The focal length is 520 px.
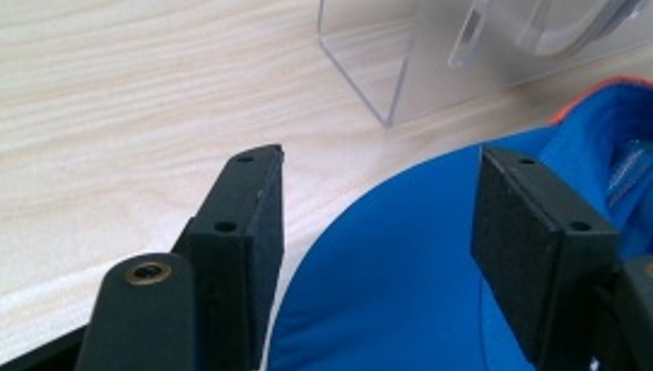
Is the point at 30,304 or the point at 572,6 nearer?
the point at 30,304

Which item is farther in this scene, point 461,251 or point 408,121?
point 408,121

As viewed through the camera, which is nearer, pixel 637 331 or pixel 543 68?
pixel 637 331

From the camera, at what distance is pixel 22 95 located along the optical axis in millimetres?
219

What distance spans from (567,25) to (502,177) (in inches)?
5.59

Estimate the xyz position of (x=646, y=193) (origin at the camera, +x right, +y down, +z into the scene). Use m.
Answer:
(0.117, 0.003, 0.185)

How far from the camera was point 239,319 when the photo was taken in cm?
8.4

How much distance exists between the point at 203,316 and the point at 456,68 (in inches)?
6.95

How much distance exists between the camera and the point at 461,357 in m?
0.152

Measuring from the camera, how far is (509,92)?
259 millimetres

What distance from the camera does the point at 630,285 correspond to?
0.065 metres

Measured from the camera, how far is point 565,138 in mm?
174

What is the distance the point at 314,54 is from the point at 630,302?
0.216 meters

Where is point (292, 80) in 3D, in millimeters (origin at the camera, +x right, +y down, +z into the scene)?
(-16, -49, 245)

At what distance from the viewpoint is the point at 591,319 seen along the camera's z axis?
7.5 centimetres

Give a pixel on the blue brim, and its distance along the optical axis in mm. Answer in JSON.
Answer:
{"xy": [403, 345], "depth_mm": 148}

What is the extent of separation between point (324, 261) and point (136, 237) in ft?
0.255

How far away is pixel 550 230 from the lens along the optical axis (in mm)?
74
